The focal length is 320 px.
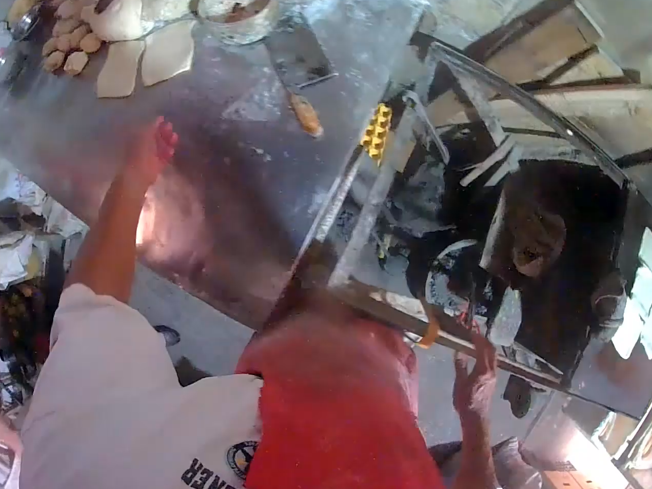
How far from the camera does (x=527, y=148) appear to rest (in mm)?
743

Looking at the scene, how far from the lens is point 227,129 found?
1.806 ft

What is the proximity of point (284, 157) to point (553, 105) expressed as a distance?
0.64m

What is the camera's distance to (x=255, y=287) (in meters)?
0.56

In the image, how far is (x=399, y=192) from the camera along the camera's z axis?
3.879ft

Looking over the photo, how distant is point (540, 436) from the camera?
134.1 cm

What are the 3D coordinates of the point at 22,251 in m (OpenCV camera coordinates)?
(-1.232, 0.034, 0.833)

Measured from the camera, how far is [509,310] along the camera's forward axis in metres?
0.95

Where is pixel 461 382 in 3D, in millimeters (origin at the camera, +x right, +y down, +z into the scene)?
(233, 233, 463)

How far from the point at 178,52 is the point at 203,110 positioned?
0.573 ft

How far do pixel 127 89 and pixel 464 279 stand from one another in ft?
4.17

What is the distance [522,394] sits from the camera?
46.30 inches

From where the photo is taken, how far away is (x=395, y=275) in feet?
4.01

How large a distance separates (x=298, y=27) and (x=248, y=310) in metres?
0.58

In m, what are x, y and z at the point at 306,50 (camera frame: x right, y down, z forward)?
(-0.033, -0.383, 0.537)

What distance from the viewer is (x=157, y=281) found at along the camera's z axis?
3.808 feet

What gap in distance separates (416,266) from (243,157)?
0.87 meters
